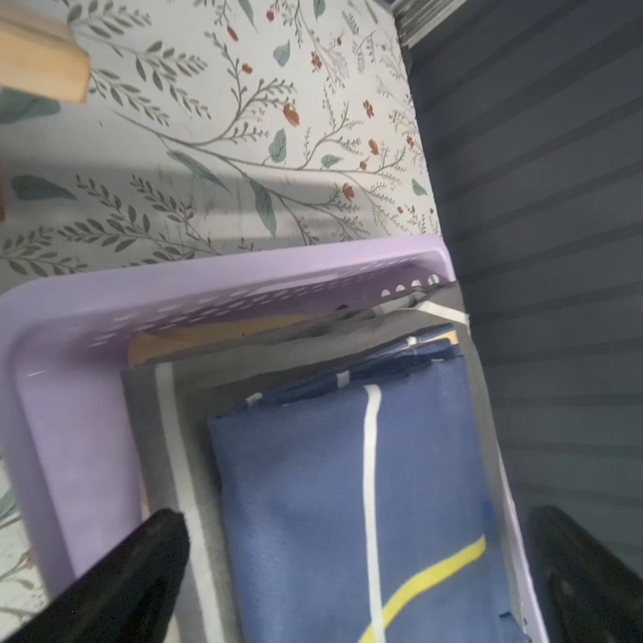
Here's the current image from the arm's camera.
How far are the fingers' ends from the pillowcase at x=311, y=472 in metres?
0.05 meters.
